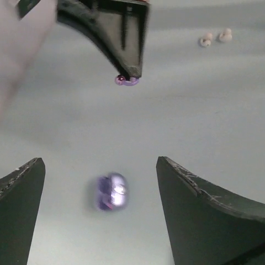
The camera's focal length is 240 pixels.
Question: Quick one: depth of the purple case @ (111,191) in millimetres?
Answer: 390 mm.

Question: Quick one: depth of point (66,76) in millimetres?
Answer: 582 mm.

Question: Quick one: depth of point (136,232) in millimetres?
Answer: 378 mm.

